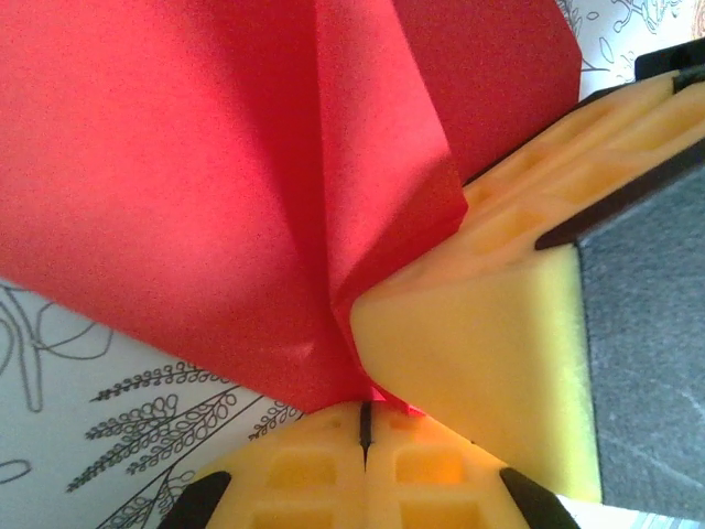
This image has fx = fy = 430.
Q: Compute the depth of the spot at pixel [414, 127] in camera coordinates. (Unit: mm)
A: around 66 mm
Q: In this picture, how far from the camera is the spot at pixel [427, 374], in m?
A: around 0.064 m
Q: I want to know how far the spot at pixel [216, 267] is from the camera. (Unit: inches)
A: around 2.6 in
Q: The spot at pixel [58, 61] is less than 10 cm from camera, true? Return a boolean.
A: true
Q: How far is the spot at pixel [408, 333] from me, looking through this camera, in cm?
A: around 6.4 cm
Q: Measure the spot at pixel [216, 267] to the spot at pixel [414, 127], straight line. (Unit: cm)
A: around 3.7 cm
